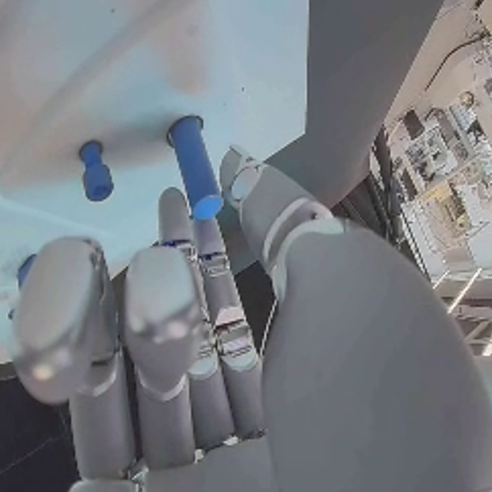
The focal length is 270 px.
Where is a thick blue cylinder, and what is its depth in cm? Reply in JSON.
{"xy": [204, 198], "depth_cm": 12.5}
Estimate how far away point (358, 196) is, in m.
0.721
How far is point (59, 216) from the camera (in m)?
0.124
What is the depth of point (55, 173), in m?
0.101
